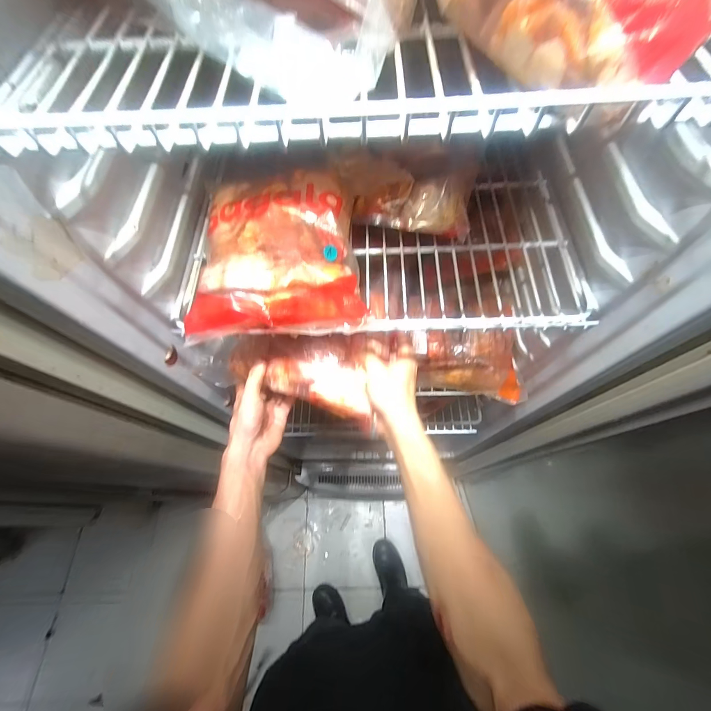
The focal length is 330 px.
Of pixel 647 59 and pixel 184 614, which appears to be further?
pixel 184 614

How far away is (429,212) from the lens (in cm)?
34.3

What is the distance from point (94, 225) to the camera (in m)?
0.265

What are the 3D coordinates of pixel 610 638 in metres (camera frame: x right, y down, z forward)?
(0.810, 0.899, 1.049)

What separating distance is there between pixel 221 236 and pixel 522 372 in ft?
1.553

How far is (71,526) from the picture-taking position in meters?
1.365

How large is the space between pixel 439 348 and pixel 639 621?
1.211 meters

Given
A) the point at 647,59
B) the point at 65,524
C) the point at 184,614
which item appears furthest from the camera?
the point at 65,524

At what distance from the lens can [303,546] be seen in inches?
48.82

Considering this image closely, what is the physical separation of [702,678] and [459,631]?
3.663 ft

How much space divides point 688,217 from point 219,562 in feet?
1.605

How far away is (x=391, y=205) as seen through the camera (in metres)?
0.348

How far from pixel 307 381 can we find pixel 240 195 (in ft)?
0.688

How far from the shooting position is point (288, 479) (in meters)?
1.051

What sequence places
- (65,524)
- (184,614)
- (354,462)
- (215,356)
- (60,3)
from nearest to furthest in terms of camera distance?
(60,3)
(184,614)
(215,356)
(354,462)
(65,524)

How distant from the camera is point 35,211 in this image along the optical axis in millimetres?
222

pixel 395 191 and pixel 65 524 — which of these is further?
pixel 65 524

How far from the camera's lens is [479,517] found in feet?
4.673

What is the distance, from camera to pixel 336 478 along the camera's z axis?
3.520ft

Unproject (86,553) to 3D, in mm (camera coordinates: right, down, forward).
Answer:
(-1051, 776, 1291)

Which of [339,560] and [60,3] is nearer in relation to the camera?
[60,3]

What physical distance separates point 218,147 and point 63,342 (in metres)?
0.210

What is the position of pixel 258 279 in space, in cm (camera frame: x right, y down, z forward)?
(-9.2, -7.2, 31.1)
